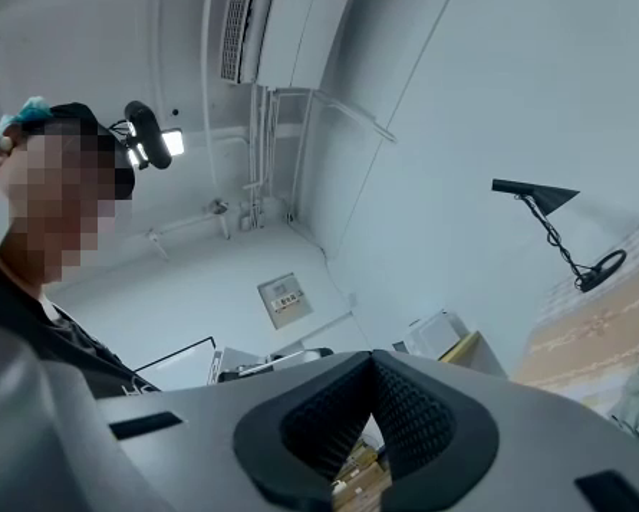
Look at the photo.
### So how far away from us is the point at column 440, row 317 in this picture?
Maybe 124.5 cm.

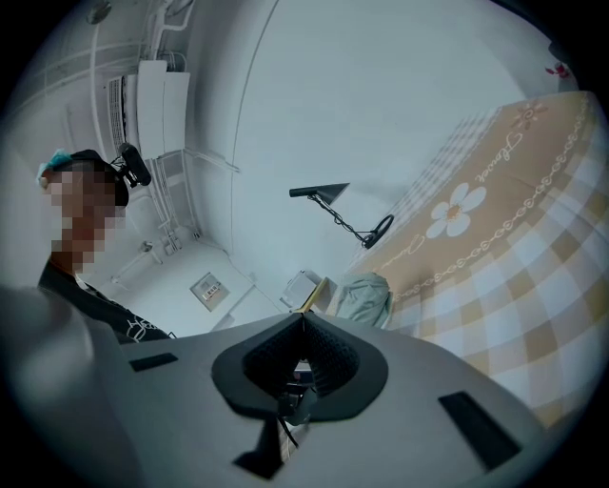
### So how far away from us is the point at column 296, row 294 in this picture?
Maybe 136.0 cm.

